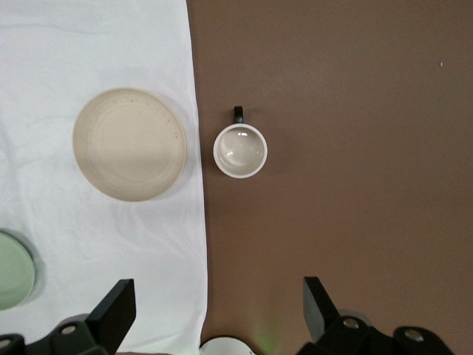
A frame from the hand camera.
With respect to the gripper tips, the lateral displacement of the cup at (240, 147) is 2 cm right.
The cup at (240, 147) lies ahead of the gripper tips, along the gripper axis, by 42 cm.
